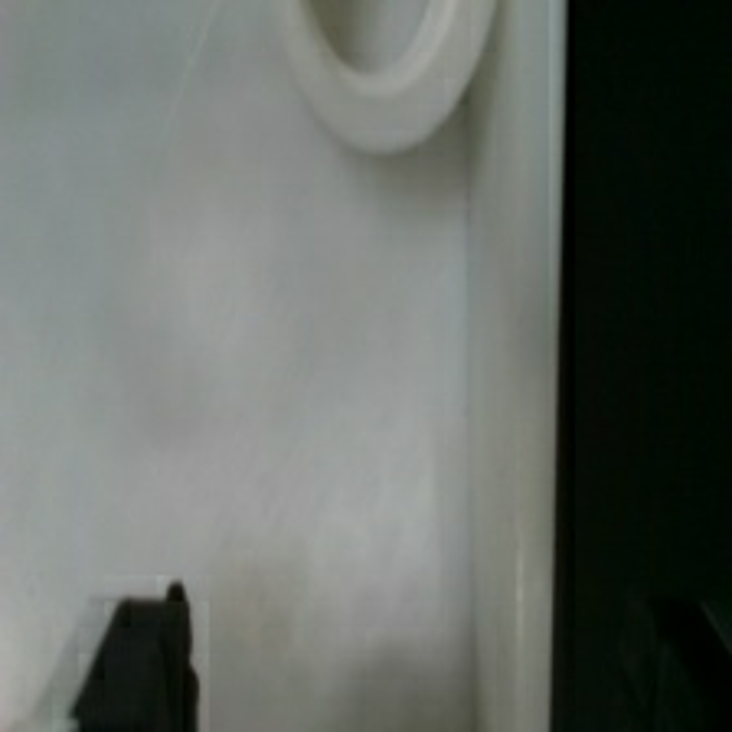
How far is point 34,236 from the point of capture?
98 mm

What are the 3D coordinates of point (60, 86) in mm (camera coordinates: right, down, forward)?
(-57, -28, 94)

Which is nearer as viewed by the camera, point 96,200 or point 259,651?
point 96,200

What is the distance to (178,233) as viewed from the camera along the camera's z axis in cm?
10.2

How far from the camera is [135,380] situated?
10.5 centimetres

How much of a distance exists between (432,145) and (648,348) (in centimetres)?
5.8

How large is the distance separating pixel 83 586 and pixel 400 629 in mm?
71

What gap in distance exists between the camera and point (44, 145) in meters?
0.10

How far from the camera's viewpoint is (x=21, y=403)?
0.338 ft

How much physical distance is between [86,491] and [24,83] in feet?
0.15

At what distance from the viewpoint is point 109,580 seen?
0.11 meters

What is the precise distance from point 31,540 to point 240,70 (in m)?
0.07

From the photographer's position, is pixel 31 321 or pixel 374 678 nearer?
pixel 31 321

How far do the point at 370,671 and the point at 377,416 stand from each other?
0.122 feet

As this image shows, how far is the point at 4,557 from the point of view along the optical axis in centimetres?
10.8

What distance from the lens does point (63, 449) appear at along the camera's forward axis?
0.347 feet

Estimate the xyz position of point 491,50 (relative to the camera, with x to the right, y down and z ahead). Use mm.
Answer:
(24, -34, 102)

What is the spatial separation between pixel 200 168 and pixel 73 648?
0.07 m

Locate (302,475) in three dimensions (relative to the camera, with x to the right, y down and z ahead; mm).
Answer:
(-15, 14, 114)

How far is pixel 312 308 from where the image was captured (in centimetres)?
10.8
